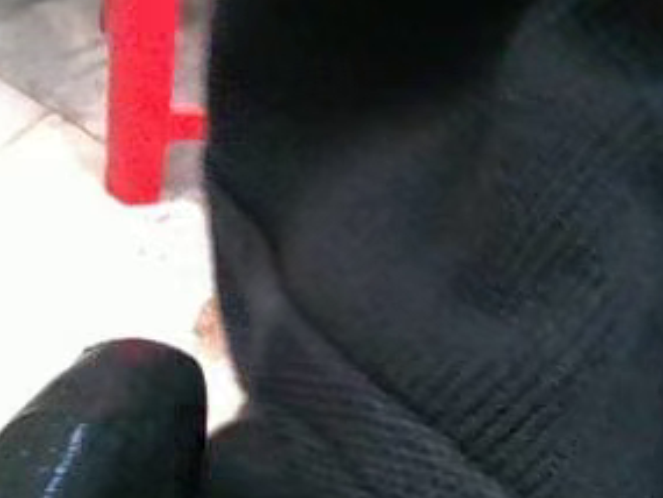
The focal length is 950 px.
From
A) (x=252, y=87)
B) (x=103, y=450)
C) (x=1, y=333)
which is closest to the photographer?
(x=103, y=450)

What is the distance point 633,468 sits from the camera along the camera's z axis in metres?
0.088

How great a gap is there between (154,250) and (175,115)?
146mm

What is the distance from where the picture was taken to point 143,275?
39.81 inches

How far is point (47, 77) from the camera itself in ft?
3.781

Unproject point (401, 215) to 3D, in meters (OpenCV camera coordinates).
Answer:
(0.007, -0.003, 0.097)

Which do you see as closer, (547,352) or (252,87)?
(547,352)

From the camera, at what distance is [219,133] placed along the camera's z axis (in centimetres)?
11.3

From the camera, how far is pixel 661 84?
0.269 ft

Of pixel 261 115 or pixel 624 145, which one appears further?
pixel 261 115

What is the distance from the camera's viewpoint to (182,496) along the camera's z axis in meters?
0.080

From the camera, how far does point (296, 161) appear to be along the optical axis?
10.5 cm

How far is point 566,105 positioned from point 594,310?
0.019 metres

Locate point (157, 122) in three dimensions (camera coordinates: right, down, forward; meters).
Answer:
(-0.185, -0.133, 1.033)

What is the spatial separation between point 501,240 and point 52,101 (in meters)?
1.111

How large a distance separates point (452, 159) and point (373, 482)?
0.109 ft

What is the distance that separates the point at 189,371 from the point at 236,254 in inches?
0.90

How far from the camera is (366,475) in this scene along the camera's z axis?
0.085 metres

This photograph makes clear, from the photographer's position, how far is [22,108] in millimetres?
1122

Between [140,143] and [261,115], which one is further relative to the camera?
[140,143]

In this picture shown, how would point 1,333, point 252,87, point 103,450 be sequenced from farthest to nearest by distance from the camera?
1. point 1,333
2. point 252,87
3. point 103,450

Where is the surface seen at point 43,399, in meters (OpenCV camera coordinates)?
(-0.026, 0.013, 0.085)
